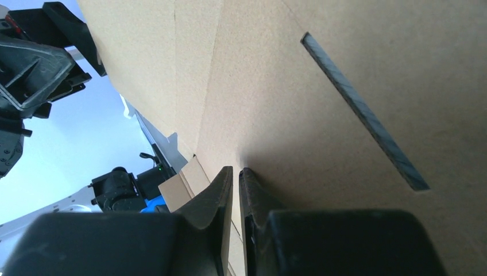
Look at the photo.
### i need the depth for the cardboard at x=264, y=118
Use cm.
10.3 centimetres from the camera.

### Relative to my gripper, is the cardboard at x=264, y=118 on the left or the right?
I'm going with right.

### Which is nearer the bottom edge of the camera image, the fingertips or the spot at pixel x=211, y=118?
The fingertips are closer to the bottom edge than the spot at pixel x=211, y=118.

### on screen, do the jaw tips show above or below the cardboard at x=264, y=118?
The jaw tips appear below the cardboard at x=264, y=118 in the frame.

